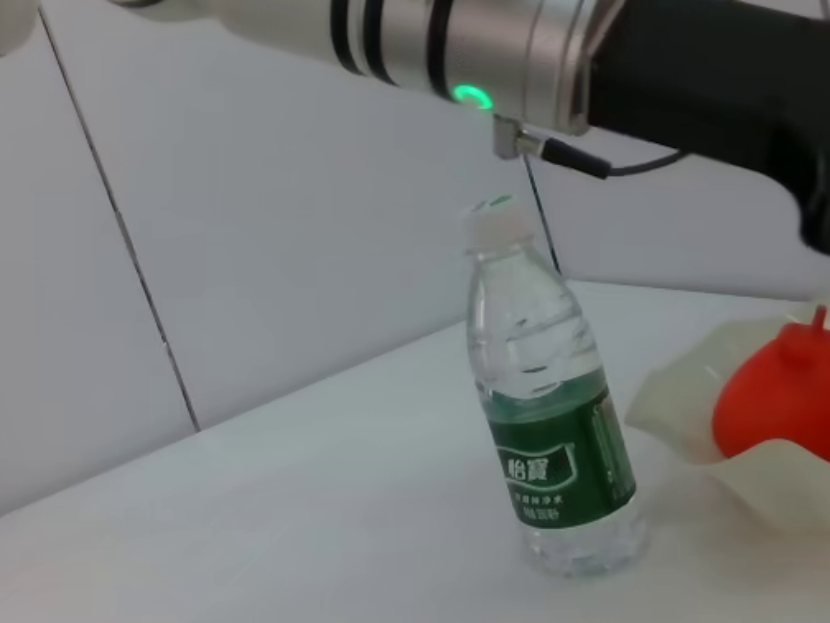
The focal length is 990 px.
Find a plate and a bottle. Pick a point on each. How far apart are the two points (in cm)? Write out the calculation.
Plate: pixel (677, 411), depth ~ 51.3 cm
Bottle: pixel (549, 396), depth ~ 44.5 cm
Difference in the image plane ~ 7.6 cm
Depth difference = 51.3 - 44.5 = 6.8 cm
Distance = sqrt(difference in the image plane**2 + depth difference**2) = sqrt(7.6**2 + 6.8**2) = 10.2 cm
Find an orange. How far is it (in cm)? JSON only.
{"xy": [804, 404], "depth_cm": 46.6}
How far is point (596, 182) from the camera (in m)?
0.940
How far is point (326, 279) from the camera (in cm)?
95.7
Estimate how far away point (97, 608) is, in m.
0.597
